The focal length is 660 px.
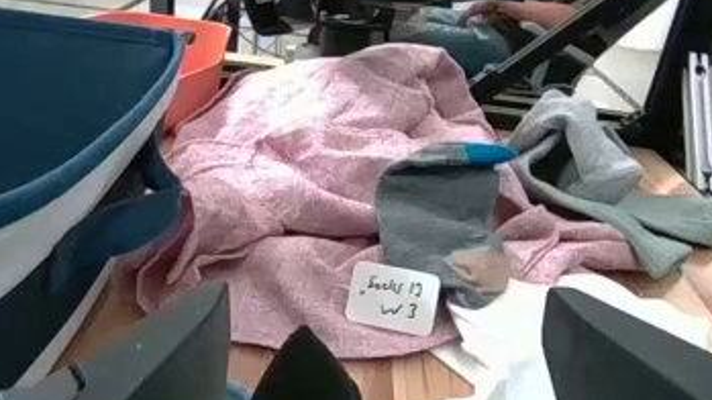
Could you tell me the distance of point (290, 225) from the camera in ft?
1.413

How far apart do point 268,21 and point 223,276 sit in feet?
0.803

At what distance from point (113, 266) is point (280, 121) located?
0.176 metres

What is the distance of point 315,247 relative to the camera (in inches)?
16.50

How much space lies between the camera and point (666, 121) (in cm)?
77.7

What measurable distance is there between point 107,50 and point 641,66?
2.149 feet

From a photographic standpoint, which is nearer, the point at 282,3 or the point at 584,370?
the point at 584,370

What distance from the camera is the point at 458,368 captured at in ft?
1.166

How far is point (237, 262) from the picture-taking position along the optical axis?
0.404m

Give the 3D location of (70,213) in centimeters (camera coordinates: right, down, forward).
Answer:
(-10.8, 0.5, 24.4)

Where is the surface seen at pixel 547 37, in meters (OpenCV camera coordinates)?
(0.209, -0.177, 0.734)

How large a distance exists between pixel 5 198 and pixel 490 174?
31.9 centimetres

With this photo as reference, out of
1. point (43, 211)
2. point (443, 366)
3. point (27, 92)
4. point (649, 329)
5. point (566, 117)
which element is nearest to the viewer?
point (649, 329)

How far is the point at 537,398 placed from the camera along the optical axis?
0.237 metres

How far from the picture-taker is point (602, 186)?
21.96 inches

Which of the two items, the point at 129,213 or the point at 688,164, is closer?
the point at 129,213

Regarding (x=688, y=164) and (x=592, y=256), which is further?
(x=688, y=164)

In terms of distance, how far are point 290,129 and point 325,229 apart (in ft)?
0.305

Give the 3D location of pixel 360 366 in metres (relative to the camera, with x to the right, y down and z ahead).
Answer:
(0.002, 0.090, 0.357)

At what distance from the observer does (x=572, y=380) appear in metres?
0.096

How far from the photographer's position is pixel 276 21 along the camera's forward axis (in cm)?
54.8

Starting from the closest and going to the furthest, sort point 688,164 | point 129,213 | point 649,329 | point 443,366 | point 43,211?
1. point 649,329
2. point 43,211
3. point 129,213
4. point 443,366
5. point 688,164

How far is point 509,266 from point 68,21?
325 mm
